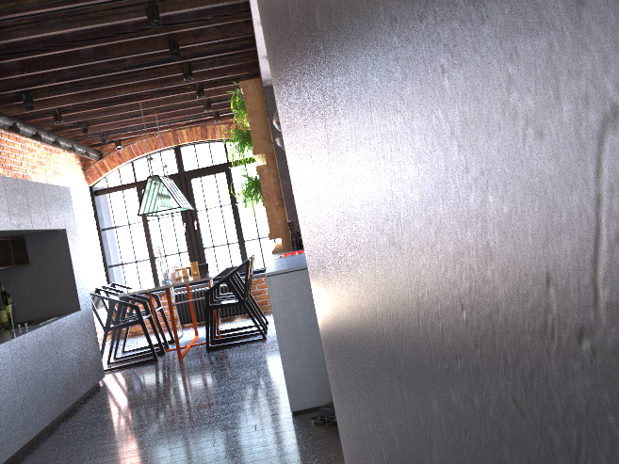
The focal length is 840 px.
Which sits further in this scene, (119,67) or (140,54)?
(119,67)

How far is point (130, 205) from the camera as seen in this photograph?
1867 inches

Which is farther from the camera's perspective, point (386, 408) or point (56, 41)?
point (56, 41)

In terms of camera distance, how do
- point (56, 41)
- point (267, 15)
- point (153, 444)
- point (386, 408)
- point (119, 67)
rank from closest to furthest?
point (386, 408), point (267, 15), point (153, 444), point (56, 41), point (119, 67)

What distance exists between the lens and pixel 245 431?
4.76 m

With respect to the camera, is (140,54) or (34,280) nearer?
(140,54)

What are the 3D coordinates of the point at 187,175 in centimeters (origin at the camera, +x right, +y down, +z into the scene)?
(-166, -77, 1138)

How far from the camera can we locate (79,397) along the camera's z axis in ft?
22.3

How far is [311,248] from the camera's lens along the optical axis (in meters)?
1.85

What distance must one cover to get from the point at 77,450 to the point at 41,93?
358 cm

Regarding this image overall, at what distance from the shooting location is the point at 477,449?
0.90 ft

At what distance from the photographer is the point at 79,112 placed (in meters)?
8.53

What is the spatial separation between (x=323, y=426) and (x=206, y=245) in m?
44.0

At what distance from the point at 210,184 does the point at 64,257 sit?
41123mm

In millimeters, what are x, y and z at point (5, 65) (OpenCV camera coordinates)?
(-2327, -1278, 6430)

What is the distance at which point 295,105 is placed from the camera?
122cm

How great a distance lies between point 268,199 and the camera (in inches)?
316

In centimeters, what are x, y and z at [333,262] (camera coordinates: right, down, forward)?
(3, 3, 97)

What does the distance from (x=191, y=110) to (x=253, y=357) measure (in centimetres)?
379

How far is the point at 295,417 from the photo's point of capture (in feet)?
15.9

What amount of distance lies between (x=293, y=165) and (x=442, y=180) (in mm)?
1808

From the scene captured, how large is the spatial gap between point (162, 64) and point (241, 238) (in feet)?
14.8

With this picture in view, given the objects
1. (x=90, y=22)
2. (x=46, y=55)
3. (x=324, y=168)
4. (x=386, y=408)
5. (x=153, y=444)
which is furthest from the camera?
(x=46, y=55)
